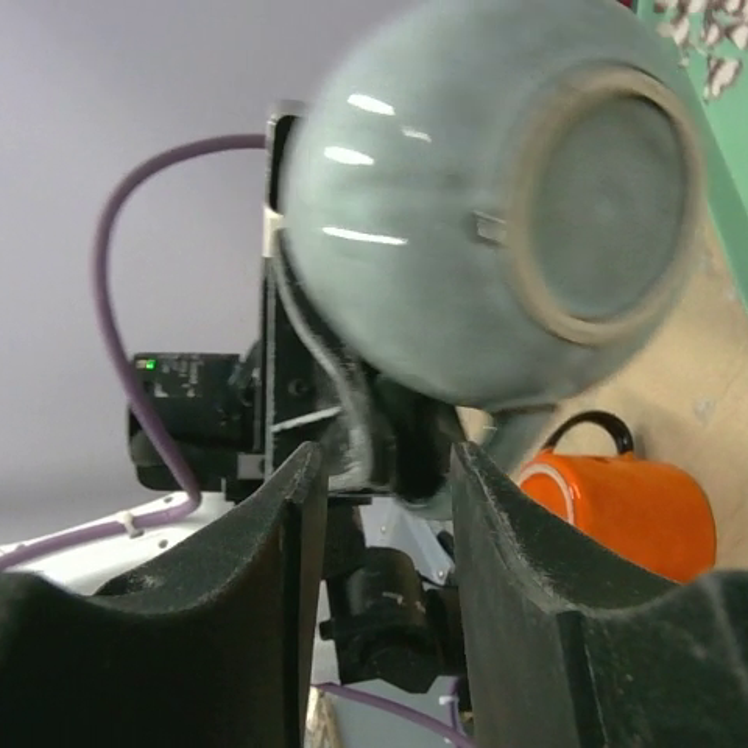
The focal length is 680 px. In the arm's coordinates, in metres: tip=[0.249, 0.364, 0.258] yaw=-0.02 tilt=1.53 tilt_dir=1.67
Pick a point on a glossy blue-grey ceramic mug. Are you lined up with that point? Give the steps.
Glossy blue-grey ceramic mug: pixel (482, 237)
Where the gripper would land if lowered straight down: right of the picture
Offset right in the picture ≈ 0.027 m (as if seen from straight overhead; perspective puts the point's pixel left of the landing spot)
Offset up in the picture ≈ 0.046 m
Picture right, in the arm's axes = (cos(yaw), sin(yaw)) = (cos(-0.02), sin(-0.02)) = (1.000, -0.020)
Picture up, in the arm's axes = (-sin(yaw), cos(yaw)) = (0.020, 1.000)
Move = offset right × picture right + offset up × picture up = 0.027 × (1.000, -0.020) + 0.046 × (0.020, 1.000) = (0.028, 0.045) m
Goal = tip + move = (0.249, 0.364) + (0.028, 0.045) = (0.277, 0.409) m
Length of the move = √(0.028² + 0.045²) = 0.053 m
Lined up (within 0.02 m)? 0.053 ≥ 0.02, so no
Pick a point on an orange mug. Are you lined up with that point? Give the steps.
Orange mug: pixel (628, 499)
Where the gripper would land if lowered straight down: right of the picture
Offset right in the picture ≈ -0.135 m
Offset up in the picture ≈ 0.067 m
Picture right, in the arm's axes = (cos(yaw), sin(yaw)) = (cos(-0.02), sin(-0.02)) = (1.000, -0.020)
Picture up, in the arm's axes = (-sin(yaw), cos(yaw)) = (0.020, 1.000)
Move = offset right × picture right + offset up × picture up = -0.135 × (1.000, -0.020) + 0.067 × (0.020, 1.000) = (-0.134, 0.070) m
Goal = tip + move = (0.249, 0.364) + (-0.134, 0.070) = (0.115, 0.434) m
Length of the move = √((-0.134)² + 0.070²) = 0.151 m
Lined up (within 0.02 m)? 0.151 ≥ 0.02, so no
